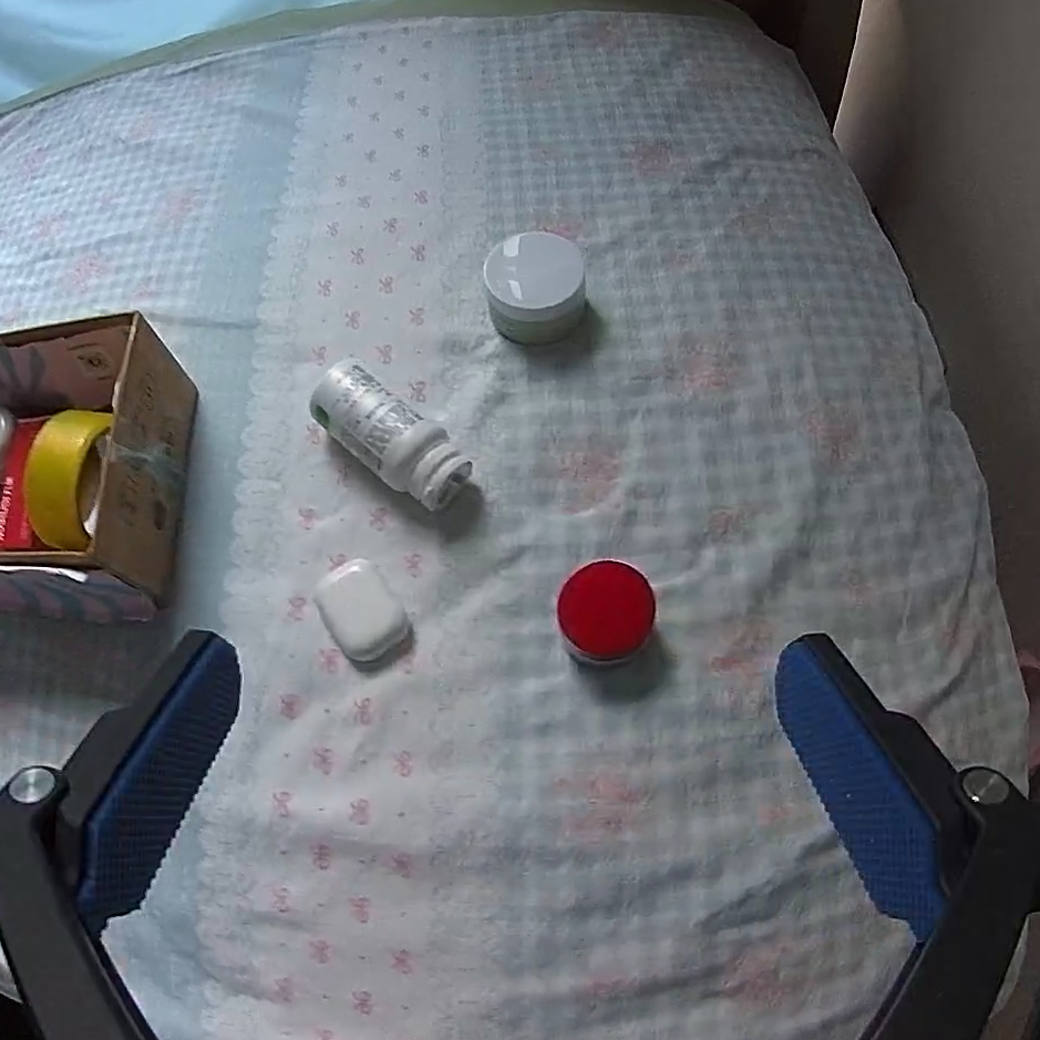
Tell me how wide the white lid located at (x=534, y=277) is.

6.6 centimeters

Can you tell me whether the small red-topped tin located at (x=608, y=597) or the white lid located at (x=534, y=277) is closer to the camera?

The small red-topped tin

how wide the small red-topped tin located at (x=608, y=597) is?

5.2 centimeters

